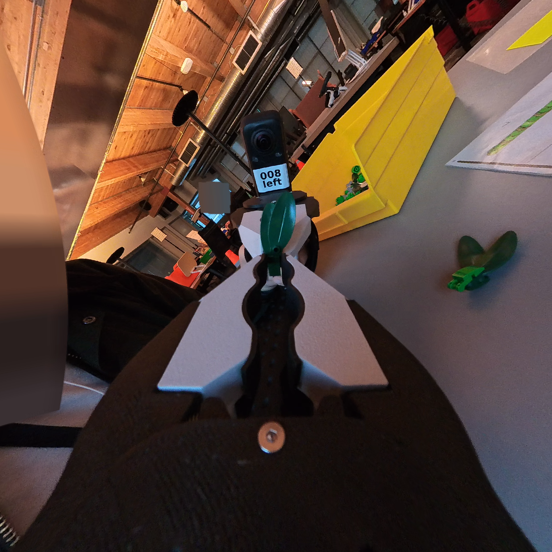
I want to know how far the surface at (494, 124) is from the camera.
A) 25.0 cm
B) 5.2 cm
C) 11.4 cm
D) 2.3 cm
A
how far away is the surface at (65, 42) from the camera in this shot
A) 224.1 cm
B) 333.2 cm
A
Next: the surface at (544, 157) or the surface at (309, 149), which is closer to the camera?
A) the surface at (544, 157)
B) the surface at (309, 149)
A
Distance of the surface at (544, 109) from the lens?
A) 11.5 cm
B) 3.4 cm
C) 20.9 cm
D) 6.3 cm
C
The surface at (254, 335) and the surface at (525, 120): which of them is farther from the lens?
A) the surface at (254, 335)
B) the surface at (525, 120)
B
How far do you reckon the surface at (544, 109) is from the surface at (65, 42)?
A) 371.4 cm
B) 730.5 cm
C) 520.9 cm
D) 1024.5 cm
A
